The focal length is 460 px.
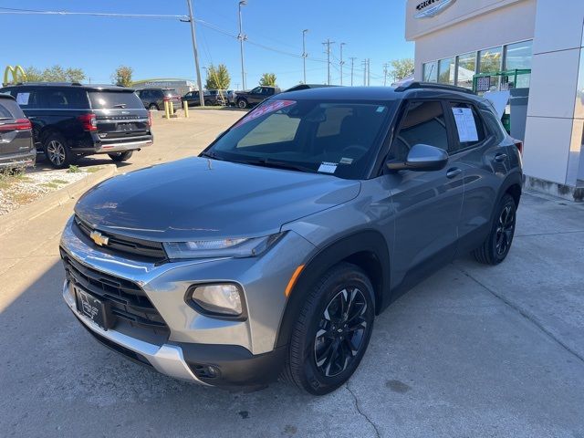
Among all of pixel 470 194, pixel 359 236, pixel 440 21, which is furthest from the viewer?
pixel 440 21

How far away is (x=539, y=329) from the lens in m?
3.56

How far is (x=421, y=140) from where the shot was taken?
3.47 m

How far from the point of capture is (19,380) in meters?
2.93

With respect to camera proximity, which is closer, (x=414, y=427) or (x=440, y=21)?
(x=414, y=427)

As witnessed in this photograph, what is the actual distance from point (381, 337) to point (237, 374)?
151cm

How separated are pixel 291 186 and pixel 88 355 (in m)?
1.86

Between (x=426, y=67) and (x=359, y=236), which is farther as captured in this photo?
(x=426, y=67)

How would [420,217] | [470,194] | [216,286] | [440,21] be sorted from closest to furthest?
[216,286] < [420,217] < [470,194] < [440,21]

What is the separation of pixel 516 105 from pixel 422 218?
9.17 m

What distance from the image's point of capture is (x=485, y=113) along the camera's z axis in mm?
4422

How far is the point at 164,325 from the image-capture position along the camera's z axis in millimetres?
2246

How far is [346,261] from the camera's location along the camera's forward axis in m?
2.75

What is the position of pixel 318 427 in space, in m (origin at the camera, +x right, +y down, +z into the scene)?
(0.14, 1.13, 2.51)

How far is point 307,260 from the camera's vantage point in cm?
234

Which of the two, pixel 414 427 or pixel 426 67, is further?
pixel 426 67

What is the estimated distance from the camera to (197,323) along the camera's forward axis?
85.4 inches

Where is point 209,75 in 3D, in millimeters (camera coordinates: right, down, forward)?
(-11023, -19184, 62062)

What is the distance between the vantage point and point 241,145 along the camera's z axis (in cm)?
373

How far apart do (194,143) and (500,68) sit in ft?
33.6

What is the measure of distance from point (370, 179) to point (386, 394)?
1.30m

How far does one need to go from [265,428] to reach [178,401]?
1.87ft

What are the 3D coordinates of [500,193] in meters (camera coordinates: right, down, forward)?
(1.98, -0.24, 4.41)
